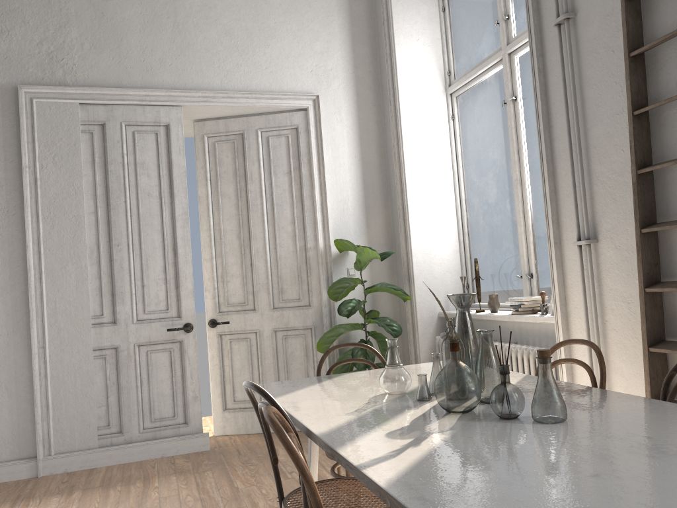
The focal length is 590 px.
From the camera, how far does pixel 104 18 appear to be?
4.70 metres

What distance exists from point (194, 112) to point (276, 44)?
929 millimetres

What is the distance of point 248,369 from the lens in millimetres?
5166

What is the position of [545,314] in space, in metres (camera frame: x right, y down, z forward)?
(1.33, 0.36, 3.77)

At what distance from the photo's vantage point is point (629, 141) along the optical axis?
2706 mm

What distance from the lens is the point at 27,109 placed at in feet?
14.7

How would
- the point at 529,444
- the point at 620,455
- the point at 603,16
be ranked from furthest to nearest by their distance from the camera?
1. the point at 603,16
2. the point at 529,444
3. the point at 620,455

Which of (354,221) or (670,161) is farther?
(354,221)

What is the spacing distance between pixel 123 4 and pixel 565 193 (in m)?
3.78

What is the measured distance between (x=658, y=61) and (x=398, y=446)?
2046 mm

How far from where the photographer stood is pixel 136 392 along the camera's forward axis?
4607 mm

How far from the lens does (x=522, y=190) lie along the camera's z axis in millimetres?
4282

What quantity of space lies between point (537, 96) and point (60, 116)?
351 cm

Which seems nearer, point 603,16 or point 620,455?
point 620,455

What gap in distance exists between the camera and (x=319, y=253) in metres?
5.11

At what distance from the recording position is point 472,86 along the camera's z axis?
16.0 feet

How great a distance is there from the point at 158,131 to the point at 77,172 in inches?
28.2

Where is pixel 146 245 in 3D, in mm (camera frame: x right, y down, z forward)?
(-1548, -113, 4725)

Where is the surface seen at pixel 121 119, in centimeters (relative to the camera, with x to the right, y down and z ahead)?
(-174, -112, 471)

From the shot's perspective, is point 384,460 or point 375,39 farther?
point 375,39

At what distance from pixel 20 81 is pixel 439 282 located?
3.70 m

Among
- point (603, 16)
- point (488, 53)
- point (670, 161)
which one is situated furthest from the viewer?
point (488, 53)

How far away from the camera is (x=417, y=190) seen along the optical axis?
5050 millimetres
